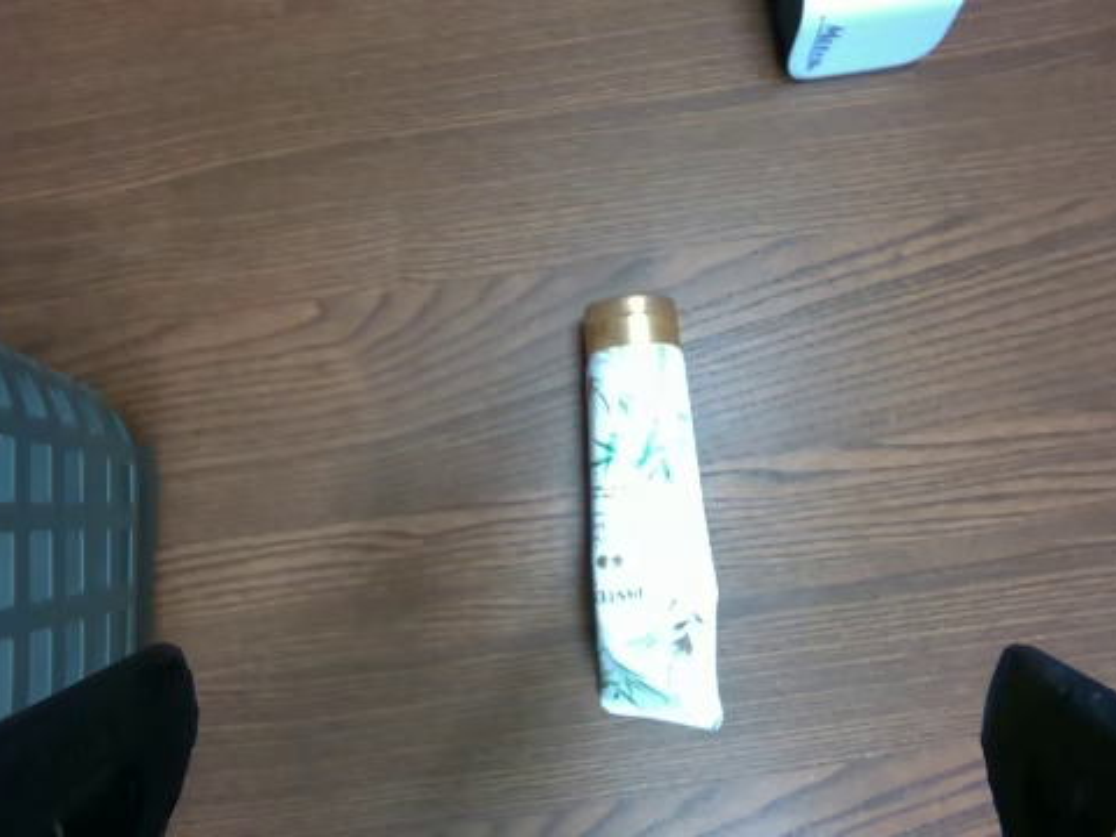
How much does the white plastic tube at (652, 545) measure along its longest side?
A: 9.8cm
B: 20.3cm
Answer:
B: 20.3cm
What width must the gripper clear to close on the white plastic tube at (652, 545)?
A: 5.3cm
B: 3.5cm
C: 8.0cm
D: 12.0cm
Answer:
A: 5.3cm
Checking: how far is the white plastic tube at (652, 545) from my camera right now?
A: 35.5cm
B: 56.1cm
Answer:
A: 35.5cm
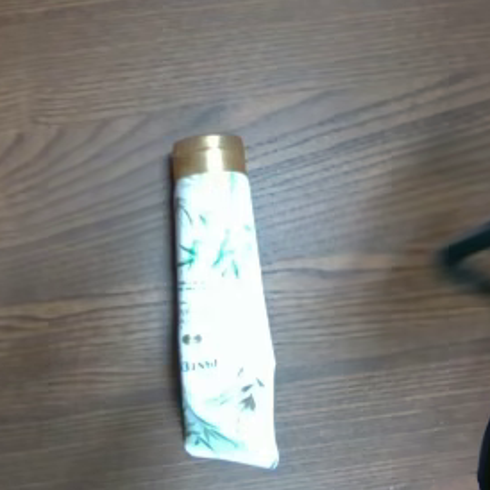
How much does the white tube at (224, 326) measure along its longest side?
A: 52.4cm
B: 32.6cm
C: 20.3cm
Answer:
C: 20.3cm
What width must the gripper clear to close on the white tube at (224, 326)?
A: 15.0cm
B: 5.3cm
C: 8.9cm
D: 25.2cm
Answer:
B: 5.3cm
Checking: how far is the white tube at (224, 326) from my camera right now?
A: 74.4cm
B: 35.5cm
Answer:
B: 35.5cm
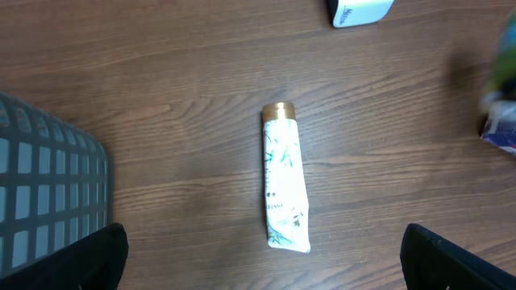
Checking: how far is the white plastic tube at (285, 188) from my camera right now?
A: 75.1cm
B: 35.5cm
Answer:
B: 35.5cm
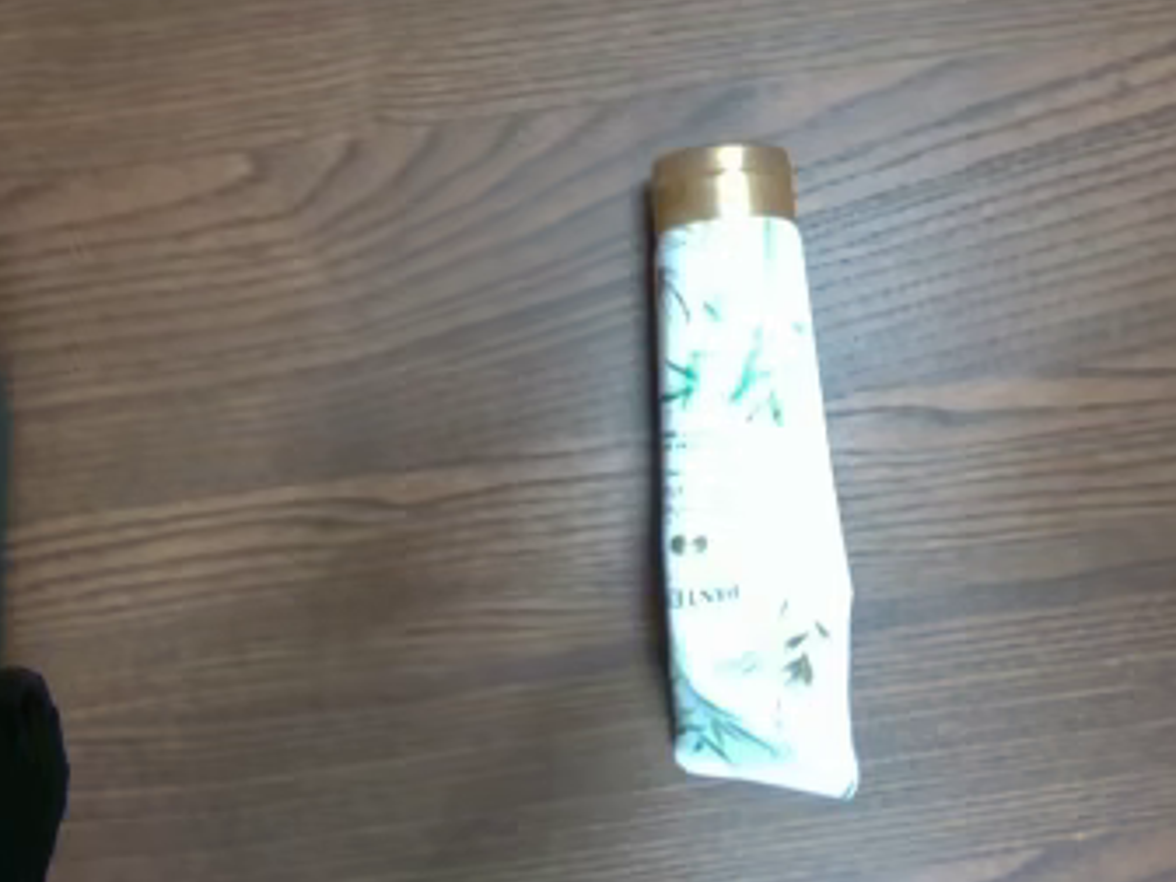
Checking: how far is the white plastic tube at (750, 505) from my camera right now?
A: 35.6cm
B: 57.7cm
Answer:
A: 35.6cm
